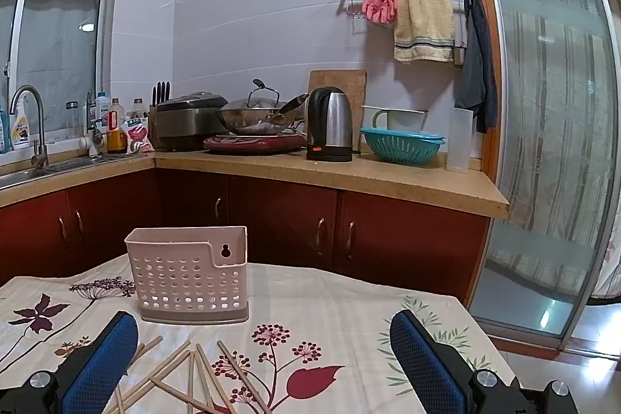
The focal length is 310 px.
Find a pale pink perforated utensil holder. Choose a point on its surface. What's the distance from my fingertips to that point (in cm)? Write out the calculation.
Where the fingertips would meet: pixel (267, 312), depth ~ 12.9 cm
Pale pink perforated utensil holder: pixel (188, 272), depth ~ 44.5 cm
Forward = object depth - fingertip depth = 44.5 - 12.9 = 31.6 cm
Right of the fingertips ~ -11.5 cm
Down from the fingertips ~ 2.9 cm
Distance = sqrt(forward**2 + right**2 + down**2) = sqrt(31.6**2 + (-11.5)**2 + 2.9**2) = 33.8 cm
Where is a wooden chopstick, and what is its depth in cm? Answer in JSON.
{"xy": [240, 373], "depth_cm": 37.5}
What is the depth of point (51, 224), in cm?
78.5
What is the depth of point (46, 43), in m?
1.114
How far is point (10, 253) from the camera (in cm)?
67.2
